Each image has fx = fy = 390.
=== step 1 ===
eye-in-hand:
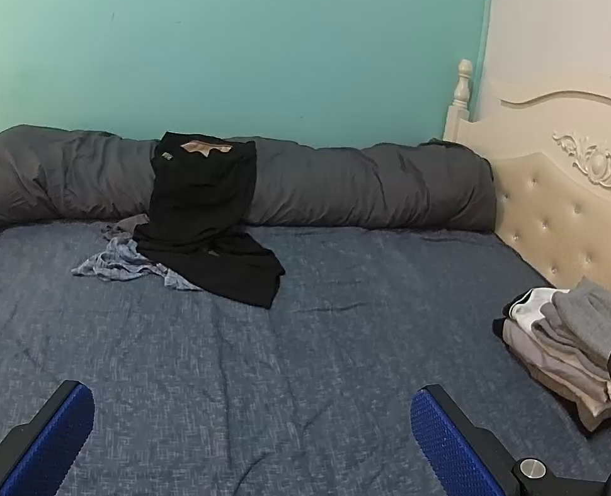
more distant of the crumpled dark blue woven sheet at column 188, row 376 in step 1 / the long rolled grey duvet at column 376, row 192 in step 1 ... The long rolled grey duvet
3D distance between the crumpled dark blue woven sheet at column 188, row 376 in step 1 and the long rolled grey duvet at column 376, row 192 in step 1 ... 31.0 in
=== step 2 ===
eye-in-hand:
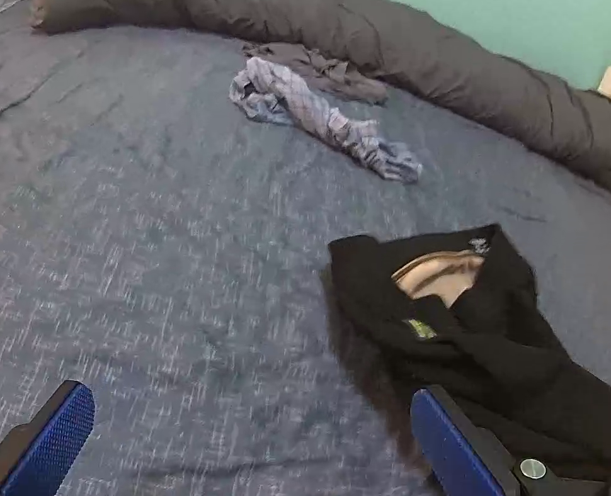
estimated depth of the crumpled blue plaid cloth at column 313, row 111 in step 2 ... 20.3 in
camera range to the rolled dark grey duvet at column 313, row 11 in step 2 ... 28.9 in
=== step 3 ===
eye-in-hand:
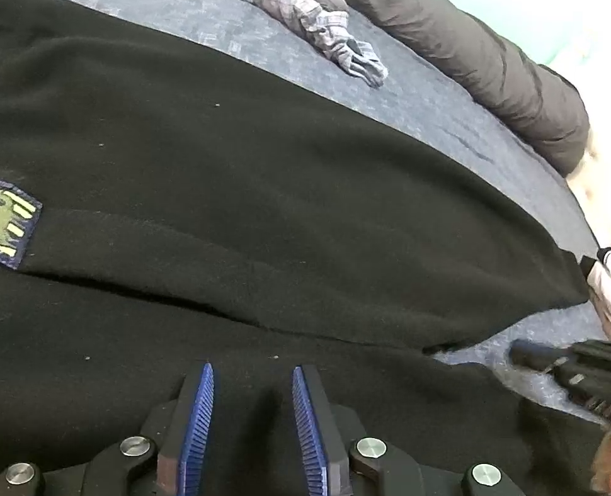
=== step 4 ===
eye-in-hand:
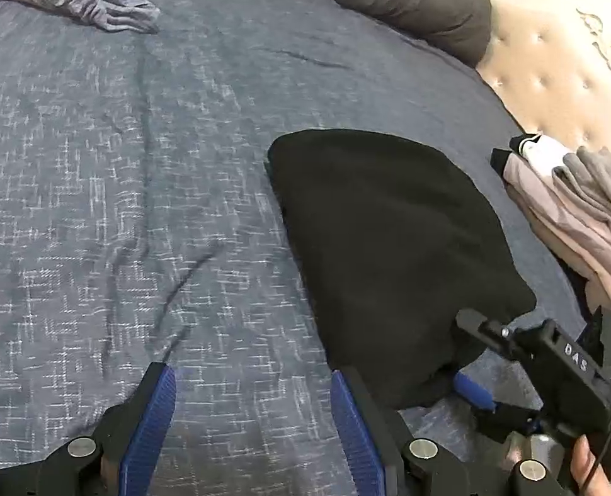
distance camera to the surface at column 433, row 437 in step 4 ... 10.5 in
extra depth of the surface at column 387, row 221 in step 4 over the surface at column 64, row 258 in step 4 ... 4.3 in
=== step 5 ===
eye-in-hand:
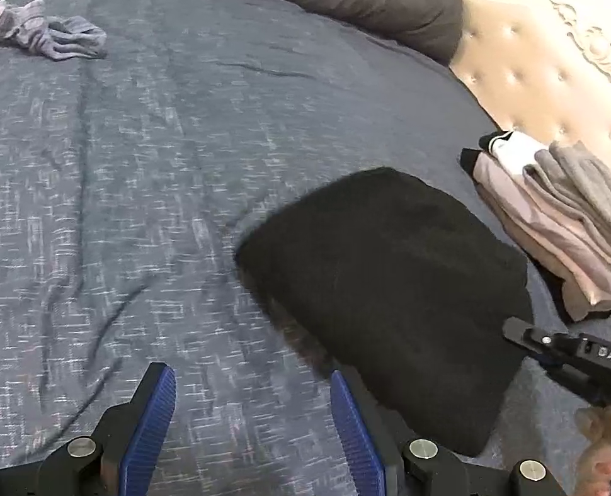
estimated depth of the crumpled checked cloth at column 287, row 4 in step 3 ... 15.6 in
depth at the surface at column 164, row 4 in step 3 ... 11.7 in
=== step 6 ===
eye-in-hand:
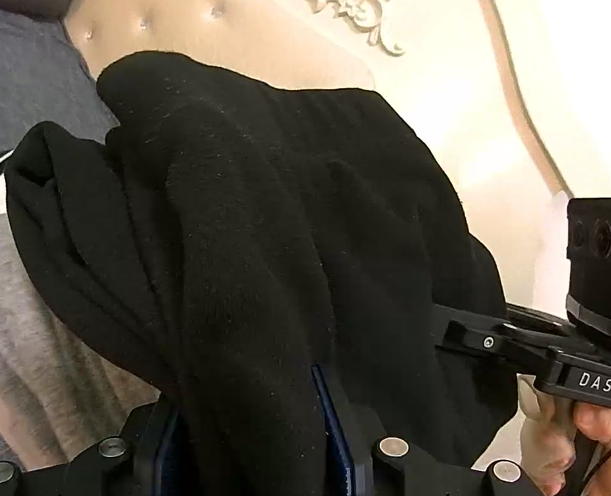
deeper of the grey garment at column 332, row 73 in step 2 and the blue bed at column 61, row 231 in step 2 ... The grey garment
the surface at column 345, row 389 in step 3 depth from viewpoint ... 6.7 in
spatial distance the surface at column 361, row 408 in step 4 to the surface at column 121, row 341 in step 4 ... 6.3 in
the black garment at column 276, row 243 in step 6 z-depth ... 4.9 in
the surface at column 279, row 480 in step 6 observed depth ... 3.1 in
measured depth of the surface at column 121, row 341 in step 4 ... 7.7 in
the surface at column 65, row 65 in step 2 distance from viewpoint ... 20.1 in
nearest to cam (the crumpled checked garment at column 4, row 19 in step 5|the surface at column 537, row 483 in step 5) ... The surface at column 537, row 483 in step 5
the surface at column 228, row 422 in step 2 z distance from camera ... 9.6 in
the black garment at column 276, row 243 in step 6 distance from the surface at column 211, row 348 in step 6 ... 1.6 in
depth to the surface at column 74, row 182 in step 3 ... 5.4 in
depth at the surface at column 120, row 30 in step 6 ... 21.2 in
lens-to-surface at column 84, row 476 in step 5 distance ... 2.3 in
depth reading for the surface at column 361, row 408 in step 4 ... 3.6 in
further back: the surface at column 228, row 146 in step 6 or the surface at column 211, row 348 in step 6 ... The surface at column 228, row 146 in step 6
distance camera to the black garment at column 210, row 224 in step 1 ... 37.1 in
